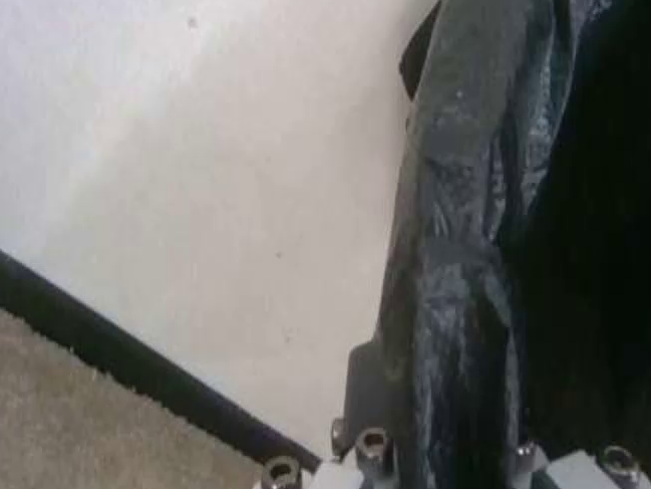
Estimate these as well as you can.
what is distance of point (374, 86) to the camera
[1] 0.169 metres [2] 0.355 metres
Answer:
2
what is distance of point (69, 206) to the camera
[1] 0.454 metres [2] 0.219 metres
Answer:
1
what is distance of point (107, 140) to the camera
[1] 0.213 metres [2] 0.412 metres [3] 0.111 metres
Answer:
2
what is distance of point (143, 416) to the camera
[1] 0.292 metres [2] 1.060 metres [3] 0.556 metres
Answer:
3
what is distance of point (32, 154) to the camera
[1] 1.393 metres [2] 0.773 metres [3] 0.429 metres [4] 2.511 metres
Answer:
3
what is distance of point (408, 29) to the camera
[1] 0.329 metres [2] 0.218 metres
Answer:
1
